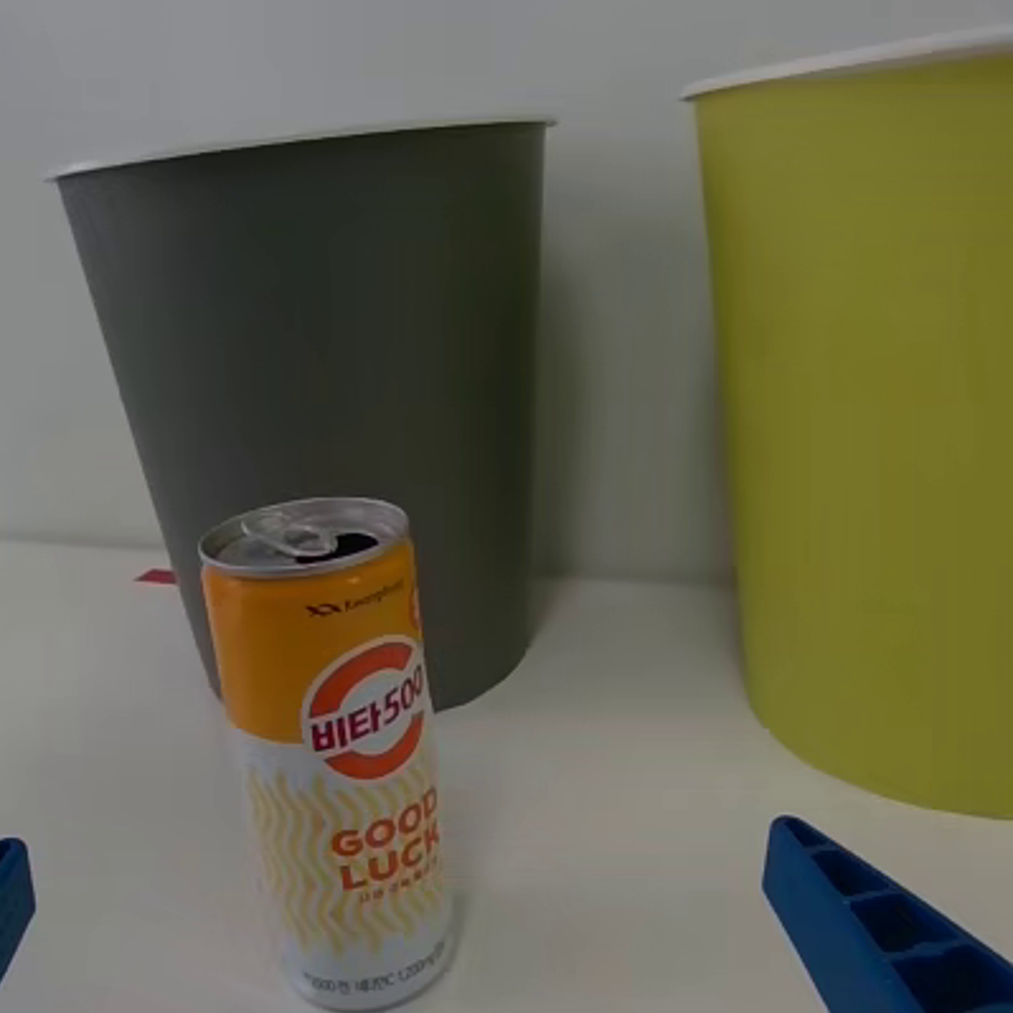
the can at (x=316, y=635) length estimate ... 14.0 cm
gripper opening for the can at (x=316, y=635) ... 5.0 cm
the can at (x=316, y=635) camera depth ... 22.7 cm
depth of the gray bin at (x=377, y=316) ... 35.4 cm
